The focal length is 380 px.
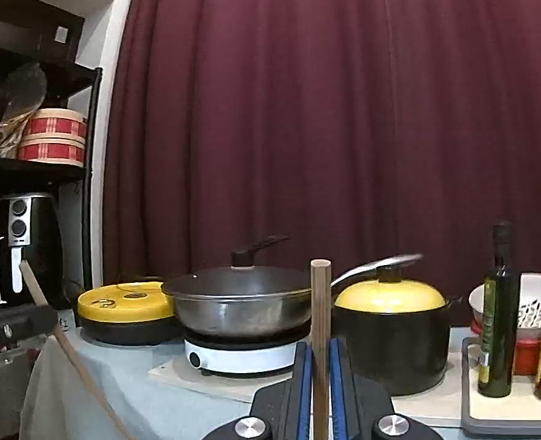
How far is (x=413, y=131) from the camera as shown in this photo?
0.862 m

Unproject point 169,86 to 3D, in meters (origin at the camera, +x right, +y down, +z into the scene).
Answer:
(-0.359, -0.467, 1.222)

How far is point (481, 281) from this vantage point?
2.606 feet

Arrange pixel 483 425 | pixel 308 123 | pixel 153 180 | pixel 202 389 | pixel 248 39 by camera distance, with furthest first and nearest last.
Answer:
1. pixel 153 180
2. pixel 248 39
3. pixel 308 123
4. pixel 202 389
5. pixel 483 425

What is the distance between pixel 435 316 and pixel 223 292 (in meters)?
0.350

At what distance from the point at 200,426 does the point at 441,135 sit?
2.683 ft

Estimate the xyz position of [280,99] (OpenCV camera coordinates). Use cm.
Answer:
(2.3, -35.8, 107.9)

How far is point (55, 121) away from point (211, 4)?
2.104 ft

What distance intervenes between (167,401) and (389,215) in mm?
691

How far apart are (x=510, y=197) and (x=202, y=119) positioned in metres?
0.917

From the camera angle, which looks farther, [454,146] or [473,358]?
[454,146]

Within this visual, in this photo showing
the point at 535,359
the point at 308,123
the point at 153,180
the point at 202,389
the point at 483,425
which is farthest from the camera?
the point at 153,180

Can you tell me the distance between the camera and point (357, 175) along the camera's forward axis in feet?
3.265

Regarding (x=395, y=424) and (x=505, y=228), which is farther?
(x=505, y=228)

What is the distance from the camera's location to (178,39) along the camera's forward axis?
4.011 ft

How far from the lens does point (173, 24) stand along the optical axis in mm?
1223

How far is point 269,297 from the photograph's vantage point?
614 mm

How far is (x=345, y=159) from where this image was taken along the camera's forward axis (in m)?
0.990

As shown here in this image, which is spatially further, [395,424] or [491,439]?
[491,439]

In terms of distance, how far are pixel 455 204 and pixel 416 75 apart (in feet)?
1.129

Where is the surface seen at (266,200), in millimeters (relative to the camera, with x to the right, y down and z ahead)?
(-12, -56, 1111)

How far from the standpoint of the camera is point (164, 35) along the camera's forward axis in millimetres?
1224

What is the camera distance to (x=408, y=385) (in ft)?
1.741
